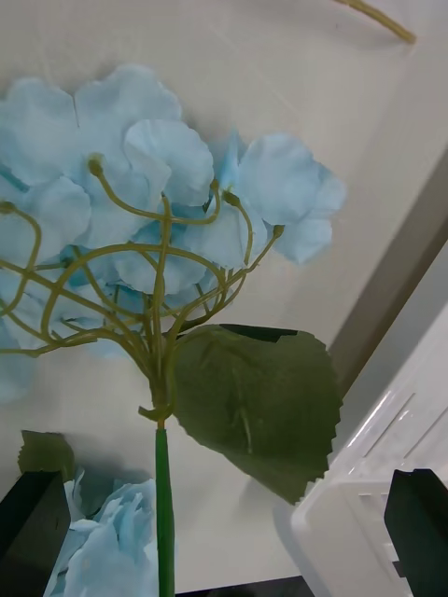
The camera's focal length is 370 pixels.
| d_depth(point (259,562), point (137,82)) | 260 millimeters |
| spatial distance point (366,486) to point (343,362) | 148 millimeters |
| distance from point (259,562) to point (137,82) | 447 millimeters |
